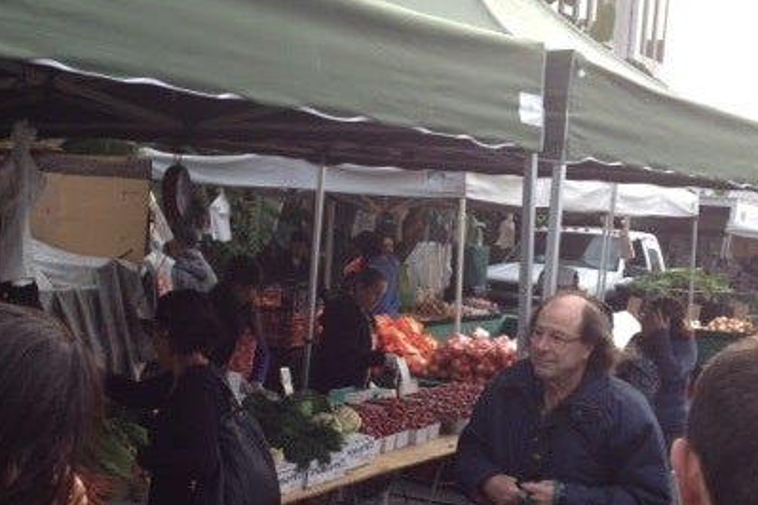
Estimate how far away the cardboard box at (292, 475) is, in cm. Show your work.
Endpoints: (289, 462), (289, 494)
Real size: about 14.4 cm
Size in the image = 494 - 462 = 32 px
Focal length: about 980 px
Distance = focal length * real size / size in the image = 980 * 14.4 / 32 = 441.0 cm
